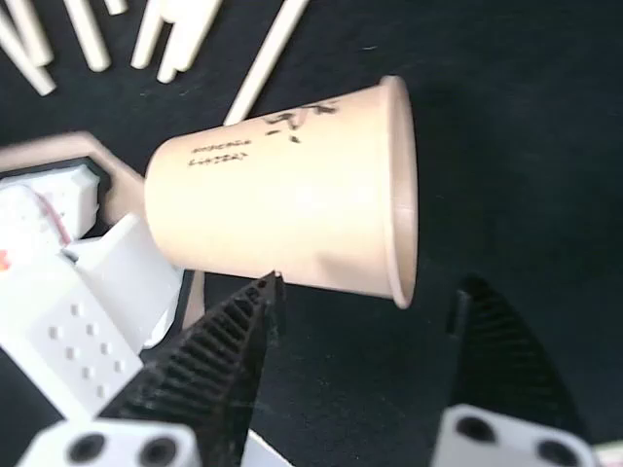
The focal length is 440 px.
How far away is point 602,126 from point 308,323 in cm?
16.3

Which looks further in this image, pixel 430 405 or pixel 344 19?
pixel 430 405

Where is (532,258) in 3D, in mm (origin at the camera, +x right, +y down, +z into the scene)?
(104, 14, 203)

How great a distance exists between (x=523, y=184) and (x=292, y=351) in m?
0.153

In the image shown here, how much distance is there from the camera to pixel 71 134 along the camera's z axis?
0.662 feet

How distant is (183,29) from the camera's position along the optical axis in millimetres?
167

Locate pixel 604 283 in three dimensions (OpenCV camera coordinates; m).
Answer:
(0.138, 0.026, 0.205)

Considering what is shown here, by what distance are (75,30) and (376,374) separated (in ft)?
0.740

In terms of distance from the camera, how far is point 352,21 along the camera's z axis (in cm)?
16.2

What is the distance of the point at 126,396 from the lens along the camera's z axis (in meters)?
0.087

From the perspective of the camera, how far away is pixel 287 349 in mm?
258

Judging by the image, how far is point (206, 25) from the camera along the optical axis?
16.7cm

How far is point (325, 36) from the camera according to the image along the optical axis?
166 mm

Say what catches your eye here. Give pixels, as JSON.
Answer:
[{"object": "loose cup", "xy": [282, 208]}]

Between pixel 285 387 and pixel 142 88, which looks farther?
pixel 285 387

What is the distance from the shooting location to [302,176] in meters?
0.141

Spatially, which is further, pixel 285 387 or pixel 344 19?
pixel 285 387

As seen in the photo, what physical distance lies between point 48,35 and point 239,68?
7.9 cm
